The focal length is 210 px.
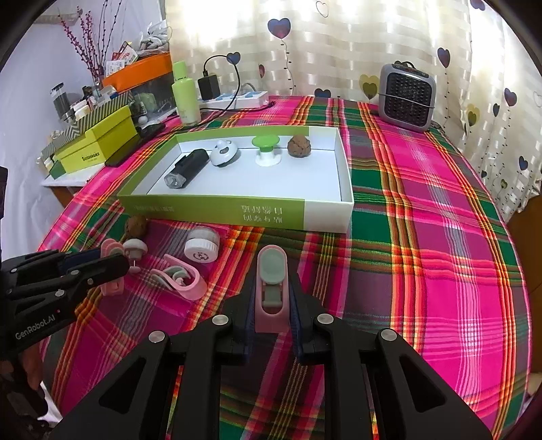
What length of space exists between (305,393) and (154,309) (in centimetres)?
12.6

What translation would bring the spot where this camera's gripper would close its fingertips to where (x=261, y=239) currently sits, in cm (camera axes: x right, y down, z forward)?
(-0.8, -2.6, 4.6)

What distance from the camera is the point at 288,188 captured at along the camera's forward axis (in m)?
0.215

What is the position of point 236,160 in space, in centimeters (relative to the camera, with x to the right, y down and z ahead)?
(-4.3, -8.8, 26.2)

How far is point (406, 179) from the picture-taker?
213mm

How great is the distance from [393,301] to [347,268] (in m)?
0.045

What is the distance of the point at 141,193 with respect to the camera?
0.226 metres

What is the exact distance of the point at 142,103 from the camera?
1.570 feet

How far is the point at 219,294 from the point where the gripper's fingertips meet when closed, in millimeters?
44

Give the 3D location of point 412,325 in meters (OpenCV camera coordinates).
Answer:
(0.101, 0.069, 0.110)

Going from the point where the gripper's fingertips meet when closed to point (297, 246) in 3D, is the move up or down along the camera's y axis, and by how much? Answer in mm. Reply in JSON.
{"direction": "up", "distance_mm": 21}

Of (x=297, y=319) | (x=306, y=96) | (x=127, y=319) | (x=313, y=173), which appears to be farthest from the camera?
(x=306, y=96)

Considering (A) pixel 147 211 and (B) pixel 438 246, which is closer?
(B) pixel 438 246

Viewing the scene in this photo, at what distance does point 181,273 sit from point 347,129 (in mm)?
328

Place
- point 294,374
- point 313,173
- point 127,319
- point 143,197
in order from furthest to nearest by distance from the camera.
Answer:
1. point 313,173
2. point 143,197
3. point 127,319
4. point 294,374

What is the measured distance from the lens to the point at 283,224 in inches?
6.84

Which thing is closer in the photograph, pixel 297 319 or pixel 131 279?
pixel 297 319

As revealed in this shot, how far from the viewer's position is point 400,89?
0.268m

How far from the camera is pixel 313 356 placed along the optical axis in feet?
0.215

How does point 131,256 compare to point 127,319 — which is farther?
point 131,256

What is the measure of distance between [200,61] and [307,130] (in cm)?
54.1

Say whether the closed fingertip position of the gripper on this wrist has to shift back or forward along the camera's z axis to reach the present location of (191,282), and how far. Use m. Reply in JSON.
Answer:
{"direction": "forward", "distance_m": 0.019}

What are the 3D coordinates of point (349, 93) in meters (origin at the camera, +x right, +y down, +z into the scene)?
(0.222, -0.372, 0.463)

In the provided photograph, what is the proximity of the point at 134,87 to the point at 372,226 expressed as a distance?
691 mm

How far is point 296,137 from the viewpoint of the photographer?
238mm

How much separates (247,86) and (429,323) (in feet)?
2.268

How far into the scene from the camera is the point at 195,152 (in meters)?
0.252
